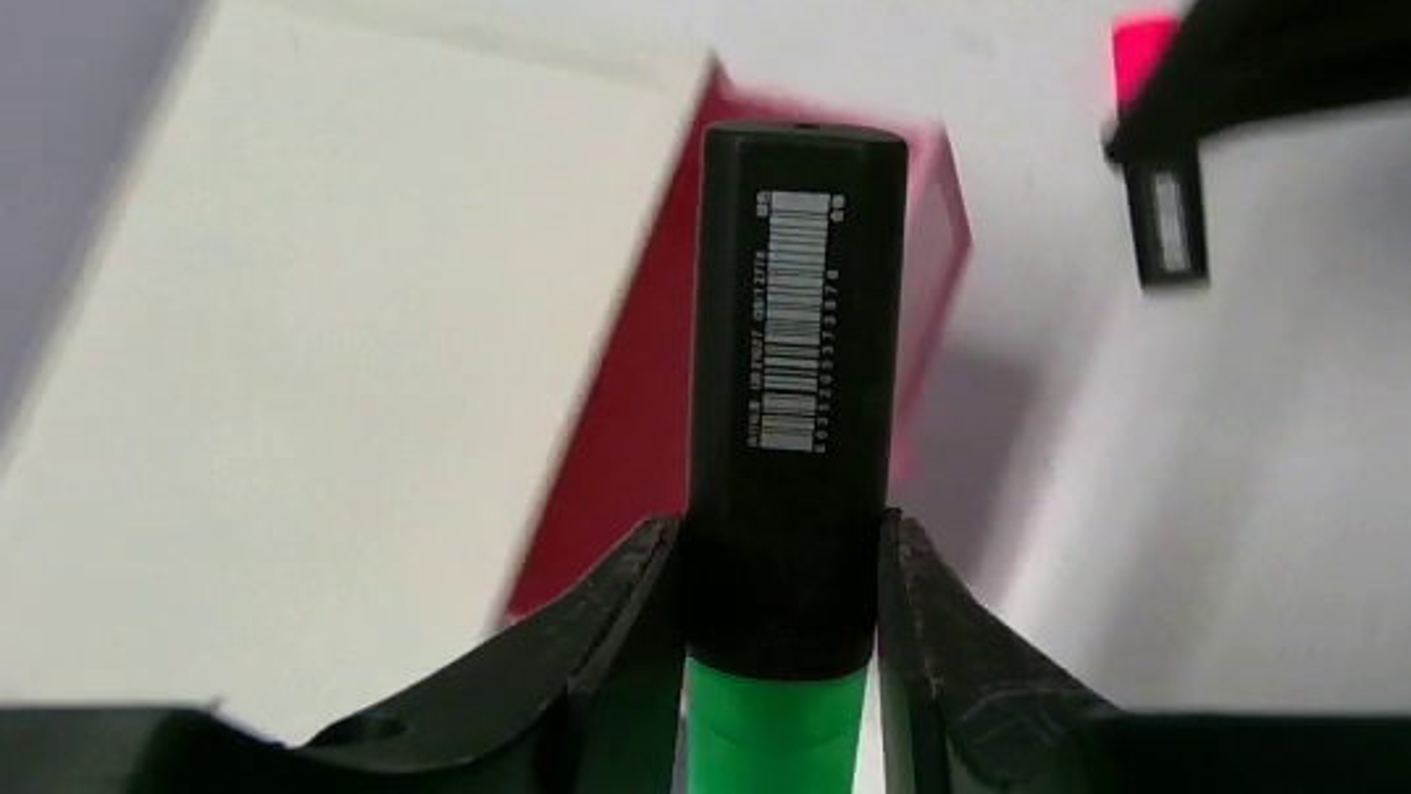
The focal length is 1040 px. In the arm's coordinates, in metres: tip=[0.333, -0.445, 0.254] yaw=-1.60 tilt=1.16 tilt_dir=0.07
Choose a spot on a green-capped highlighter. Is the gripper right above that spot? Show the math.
Green-capped highlighter: at (797, 443)
Going straight down, the gripper lands at: (784, 541)
Offset right in the picture ≈ 0.009 m
Offset up in the picture ≈ 0.008 m
Picture right, in the arm's axes = (cos(yaw), sin(yaw)) = (cos(-1.60), sin(-1.60)) = (-0.029, -1.000)
Picture up, in the arm's axes = (-sin(yaw), cos(yaw)) = (1.000, -0.029)
Move = offset right × picture right + offset up × picture up = 0.009 × (-0.029, -1.000) + 0.008 × (1.000, -0.029) = (0.008, -0.009) m
Target = tip + move = (0.333, -0.445) + (0.008, -0.009) = (0.341, -0.454) m
Distance to move = √(0.008² + (-0.009)²) = 0.012 m
Lined up (within 0.02 m)? 0.012 < 0.02, so yes
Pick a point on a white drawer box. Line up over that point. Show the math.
White drawer box: at (316, 337)
Going straight down, the gripper lands at: (784, 541)
Offset right in the picture ≈ -0.151 m
Offset up in the picture ≈ 0.071 m
Picture right, in the arm's axes = (cos(yaw), sin(yaw)) = (cos(-1.60), sin(-1.60)) = (-0.029, -1.000)
Picture up, in the arm's axes = (-sin(yaw), cos(yaw)) = (1.000, -0.029)
Move = offset right × picture right + offset up × picture up = -0.151 × (-0.029, -1.000) + 0.071 × (1.000, -0.029) = (0.075, 0.149) m
Target = tip + move = (0.333, -0.445) + (0.075, 0.149) = (0.408, -0.296) m
Distance to move = √(0.075² + 0.149²) = 0.167 m
Lined up to begin with (within 0.02 m)? 0.167 ≥ 0.02, so no
